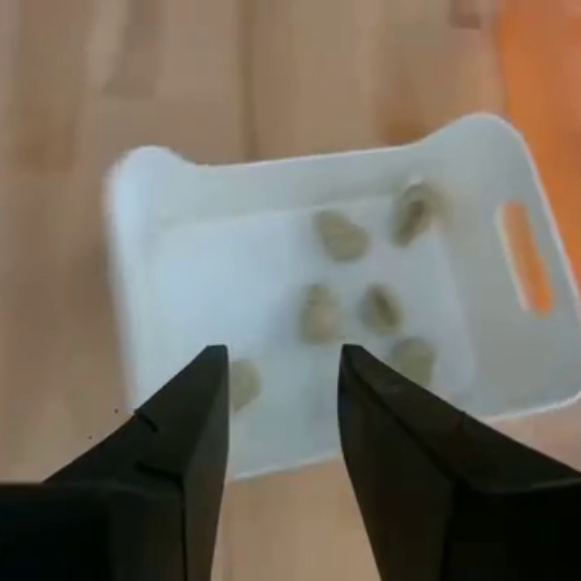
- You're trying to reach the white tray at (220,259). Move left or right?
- Left
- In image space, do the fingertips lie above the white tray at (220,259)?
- No
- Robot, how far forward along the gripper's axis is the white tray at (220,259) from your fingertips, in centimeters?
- 18.3 cm
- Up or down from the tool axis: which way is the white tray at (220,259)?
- Down
